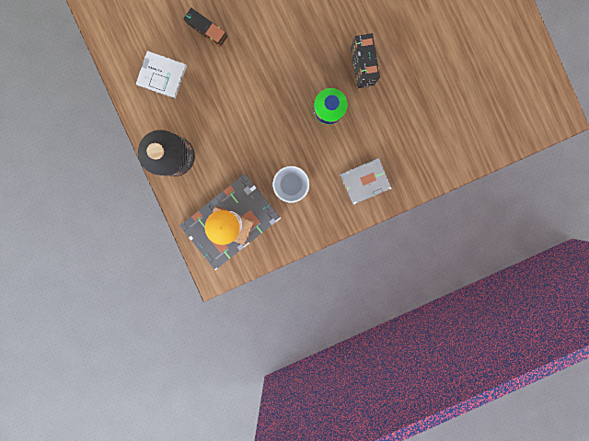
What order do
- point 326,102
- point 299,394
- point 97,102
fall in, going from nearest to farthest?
point 326,102, point 299,394, point 97,102

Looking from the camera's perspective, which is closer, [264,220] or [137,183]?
[264,220]

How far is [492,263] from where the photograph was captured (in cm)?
283.9

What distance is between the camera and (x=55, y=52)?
2820 millimetres

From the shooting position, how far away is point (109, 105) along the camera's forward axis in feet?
9.269

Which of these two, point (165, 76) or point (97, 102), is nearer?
point (165, 76)

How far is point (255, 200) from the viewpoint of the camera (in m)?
2.178

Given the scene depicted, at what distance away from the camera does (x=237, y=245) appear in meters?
2.182

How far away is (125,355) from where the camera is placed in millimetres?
2848

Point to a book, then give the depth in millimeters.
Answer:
(239, 203), 2179 millimeters

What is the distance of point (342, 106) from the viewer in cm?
206.3

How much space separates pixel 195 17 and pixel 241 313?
3.260 ft

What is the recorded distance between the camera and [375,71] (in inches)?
79.92

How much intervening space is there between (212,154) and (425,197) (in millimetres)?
471

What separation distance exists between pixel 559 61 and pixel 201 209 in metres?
0.835

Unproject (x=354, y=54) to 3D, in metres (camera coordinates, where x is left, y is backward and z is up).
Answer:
(-0.125, -2.112, 0.344)

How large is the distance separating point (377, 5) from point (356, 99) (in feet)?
0.683

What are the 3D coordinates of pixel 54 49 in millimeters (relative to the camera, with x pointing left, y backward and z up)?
(663, -2820, 475)
